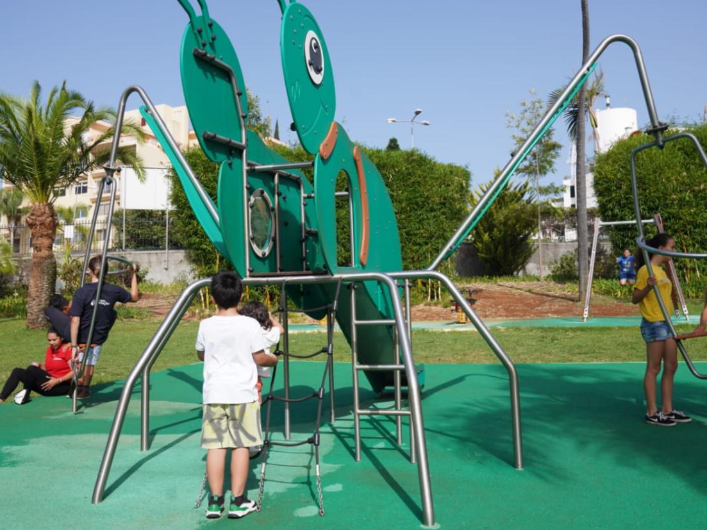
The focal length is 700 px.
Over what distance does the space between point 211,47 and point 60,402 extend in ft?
16.5

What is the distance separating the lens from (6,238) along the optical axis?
42103 mm

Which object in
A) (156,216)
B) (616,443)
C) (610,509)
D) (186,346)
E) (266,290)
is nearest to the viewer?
(610,509)

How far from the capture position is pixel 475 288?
71.1ft

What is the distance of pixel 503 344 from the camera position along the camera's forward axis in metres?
12.5

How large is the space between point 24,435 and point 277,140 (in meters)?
51.6

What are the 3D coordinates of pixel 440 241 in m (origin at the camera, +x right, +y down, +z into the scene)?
(2.59, -0.69, 20.75)

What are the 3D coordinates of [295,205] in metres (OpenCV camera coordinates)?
(-0.52, -0.53, 6.25)

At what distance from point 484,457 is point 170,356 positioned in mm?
8401

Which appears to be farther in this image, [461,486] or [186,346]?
[186,346]

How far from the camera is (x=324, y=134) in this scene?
18.7ft

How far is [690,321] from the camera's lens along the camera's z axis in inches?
550

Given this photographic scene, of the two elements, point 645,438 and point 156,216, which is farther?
point 156,216

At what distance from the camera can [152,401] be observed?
8186 millimetres

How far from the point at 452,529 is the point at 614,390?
4.68m

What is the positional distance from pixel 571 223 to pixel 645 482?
118 feet

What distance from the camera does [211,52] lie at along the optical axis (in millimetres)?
5065

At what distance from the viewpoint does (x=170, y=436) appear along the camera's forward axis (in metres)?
6.41

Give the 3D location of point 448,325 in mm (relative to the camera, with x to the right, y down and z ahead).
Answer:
(2233, 1431, 16306)

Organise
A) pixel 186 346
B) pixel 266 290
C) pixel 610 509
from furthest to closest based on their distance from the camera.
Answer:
1. pixel 266 290
2. pixel 186 346
3. pixel 610 509

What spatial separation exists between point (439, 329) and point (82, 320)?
30.2ft

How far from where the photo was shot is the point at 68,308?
27.9ft

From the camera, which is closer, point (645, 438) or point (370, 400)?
point (645, 438)
